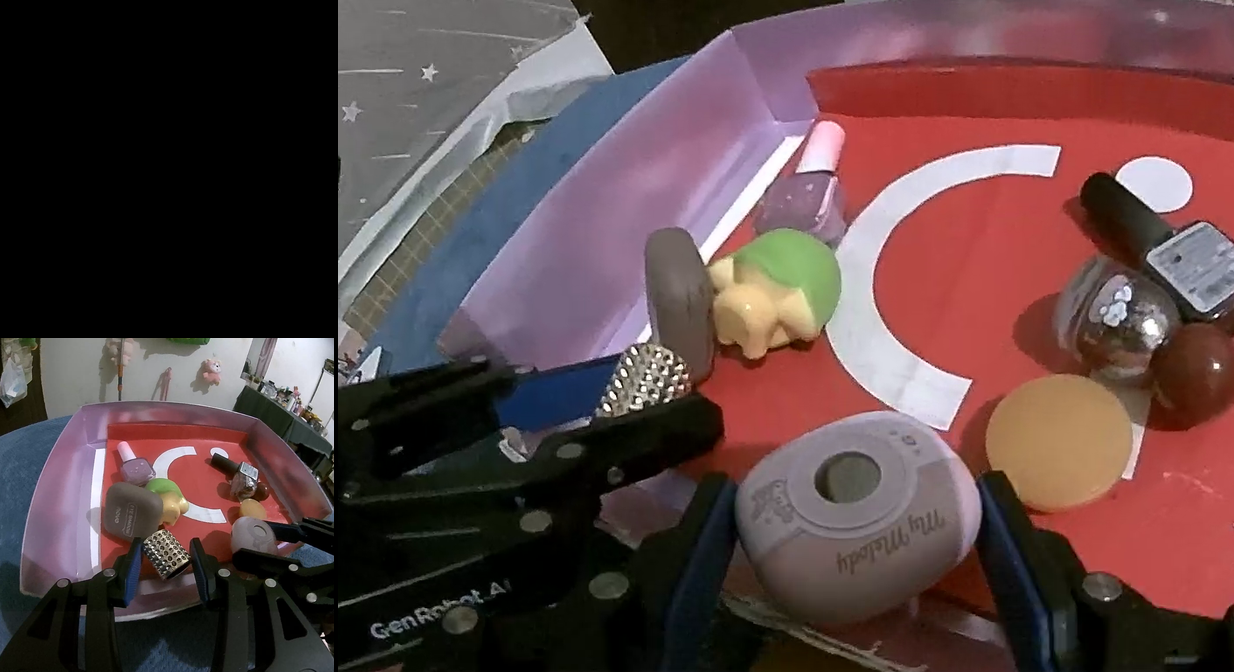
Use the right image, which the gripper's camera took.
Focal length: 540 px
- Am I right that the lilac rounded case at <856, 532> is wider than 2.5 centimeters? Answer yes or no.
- Yes
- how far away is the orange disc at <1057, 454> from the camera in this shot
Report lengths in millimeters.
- Maybe 124 millimeters.
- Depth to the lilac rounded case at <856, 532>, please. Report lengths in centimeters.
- The lilac rounded case at <856, 532> sits about 9.8 centimeters away.
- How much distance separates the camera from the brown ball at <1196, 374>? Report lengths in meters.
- That's 0.117 meters.
